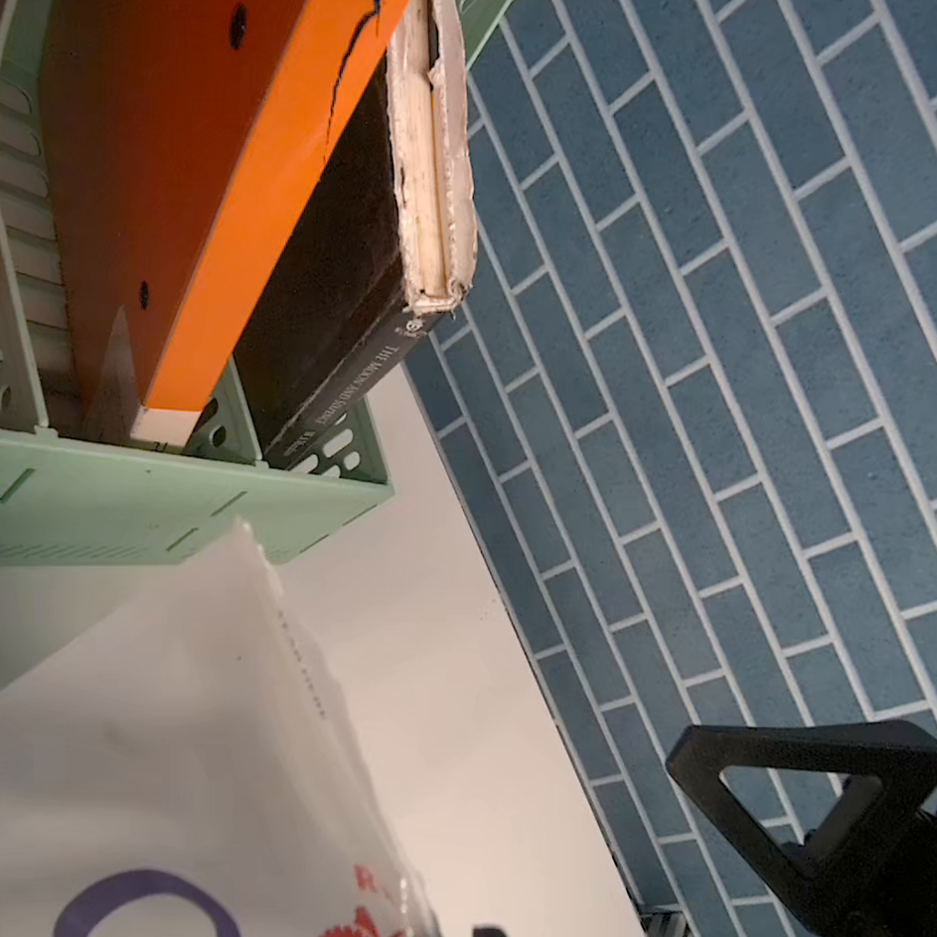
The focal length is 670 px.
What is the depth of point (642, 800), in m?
0.605
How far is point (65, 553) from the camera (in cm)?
26.1
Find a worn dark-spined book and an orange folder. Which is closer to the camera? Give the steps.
Worn dark-spined book: pixel (376, 259), depth ≈ 18.0 cm
Orange folder: pixel (217, 32), depth ≈ 15.4 cm
Comparison: 15.4 < 18.0
Closer to the camera: orange folder
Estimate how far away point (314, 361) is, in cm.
21.8
